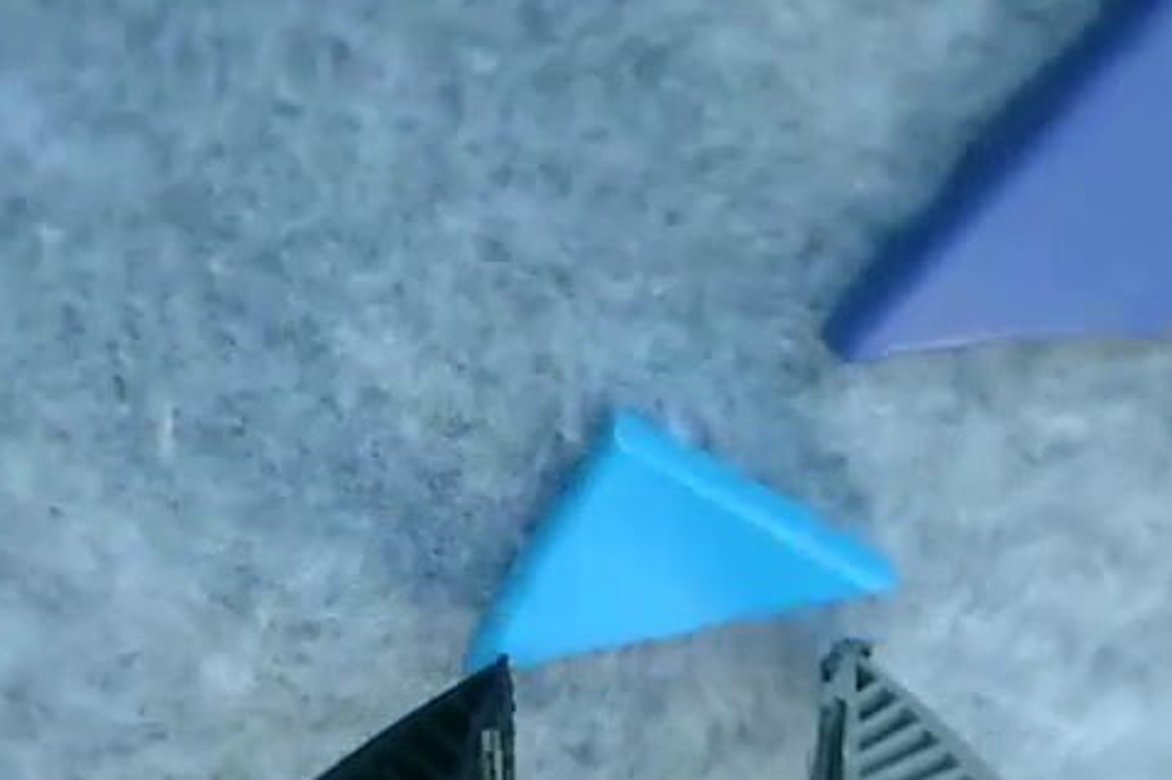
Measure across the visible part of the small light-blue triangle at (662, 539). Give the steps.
Real span ≈ 2.4 cm
Edges: (638, 416), (681, 632)
Apparent span = √((681 - 638)² + (632 - 416)²) = 220 px
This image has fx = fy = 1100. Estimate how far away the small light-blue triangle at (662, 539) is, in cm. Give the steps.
Depth = focal length × real span / apparent span = 1100 × 2.4 / 220 = 12.0 cm
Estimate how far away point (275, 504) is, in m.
0.12
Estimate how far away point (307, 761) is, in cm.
13.9
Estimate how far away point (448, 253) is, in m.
0.11
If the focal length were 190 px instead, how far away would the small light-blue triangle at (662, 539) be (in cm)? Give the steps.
Depth = focal length × real span / apparent span = 190 × 2.4 / 220 = 2.1 cm
